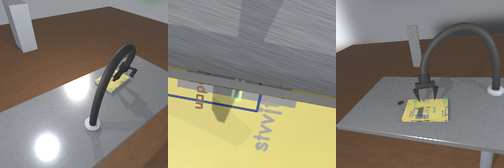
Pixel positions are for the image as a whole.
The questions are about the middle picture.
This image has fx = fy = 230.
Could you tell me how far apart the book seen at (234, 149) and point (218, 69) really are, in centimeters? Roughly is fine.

5

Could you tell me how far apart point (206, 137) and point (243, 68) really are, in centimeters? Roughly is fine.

5

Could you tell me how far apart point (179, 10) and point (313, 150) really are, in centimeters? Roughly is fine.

12

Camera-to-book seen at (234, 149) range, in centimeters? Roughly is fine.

15

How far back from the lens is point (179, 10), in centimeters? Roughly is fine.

14

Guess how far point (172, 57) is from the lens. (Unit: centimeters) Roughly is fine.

15

